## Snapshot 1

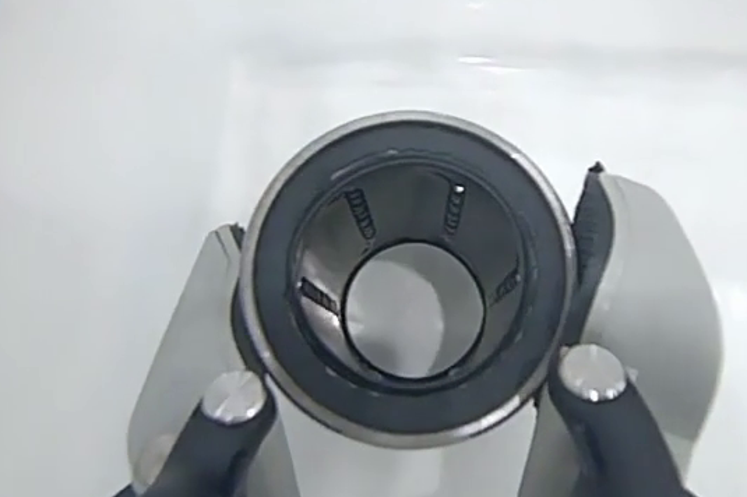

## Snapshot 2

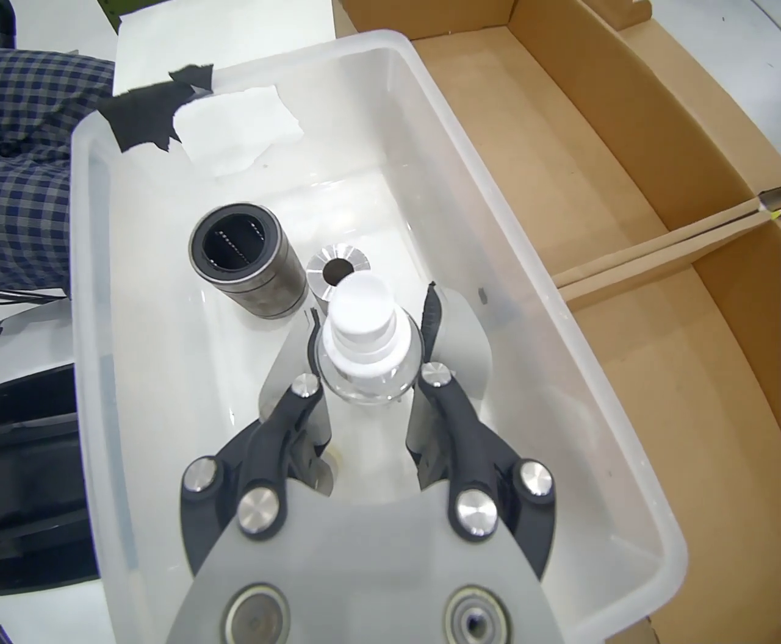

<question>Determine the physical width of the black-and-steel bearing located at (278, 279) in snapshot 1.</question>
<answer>It's about 0.052m across.</answer>
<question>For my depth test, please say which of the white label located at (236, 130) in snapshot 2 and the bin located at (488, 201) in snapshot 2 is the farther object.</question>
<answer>The farther one is the white label.</answer>
